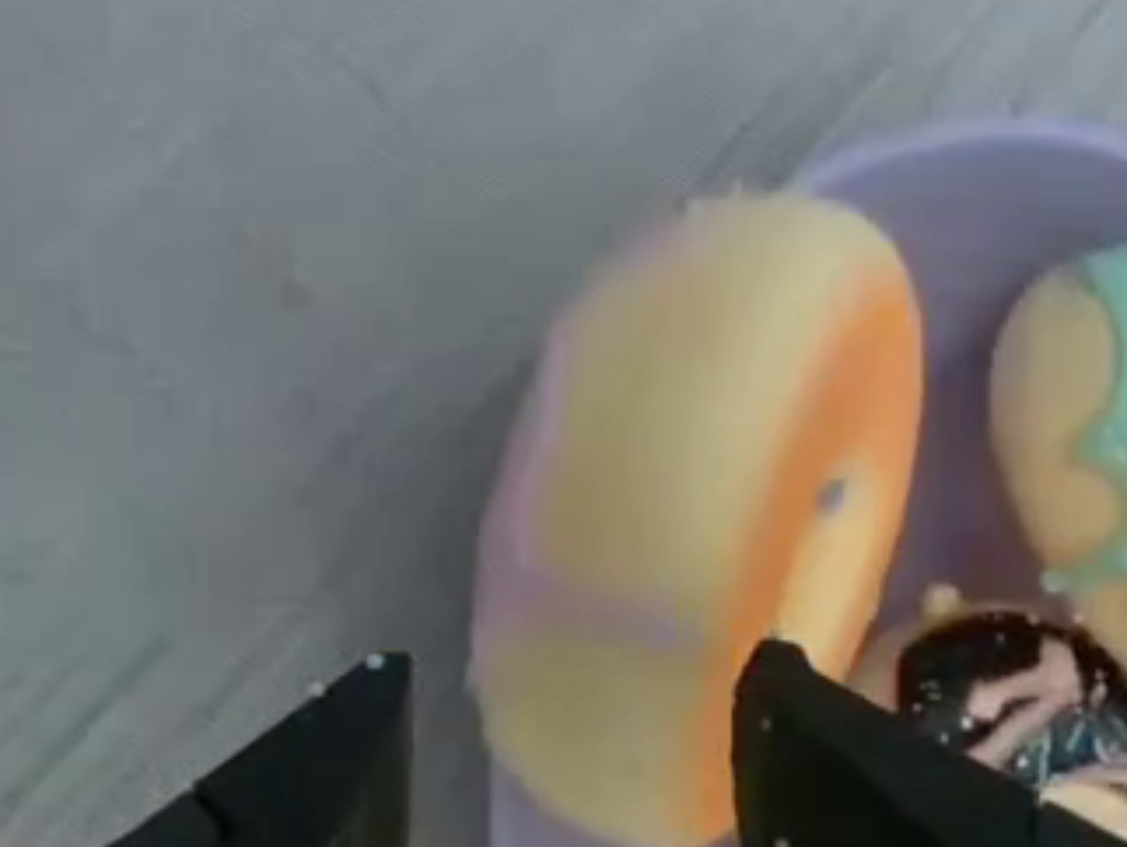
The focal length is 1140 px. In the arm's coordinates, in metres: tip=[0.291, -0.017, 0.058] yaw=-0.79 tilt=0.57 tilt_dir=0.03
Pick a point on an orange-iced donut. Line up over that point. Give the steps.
Orange-iced donut: at (705, 547)
Going straight down, the gripper lands at: (475, 689)
Error right in the picture ~ 0.018 m
Error up in the picture ~ 0.015 m
Picture right, in the arm's axes = (cos(yaw), sin(yaw)) = (cos(-0.79), sin(-0.79)) = (0.704, -0.710)
Picture up, in the arm's axes = (-sin(yaw), cos(yaw)) = (0.710, 0.704)
Move = error right * picture right + error up * picture up = 0.018 * (0.704, -0.710) + 0.015 * (0.710, 0.704) = (0.023, -0.002) m
New position = tip + move = (0.291, -0.017) + (0.023, -0.002) = (0.314, -0.019) m
Length of the move = sqrt(0.023**2 + (-0.002)**2) = 0.023 m
Lined up before the move (within 0.02 m)? 0.023 >= 0.02, so no
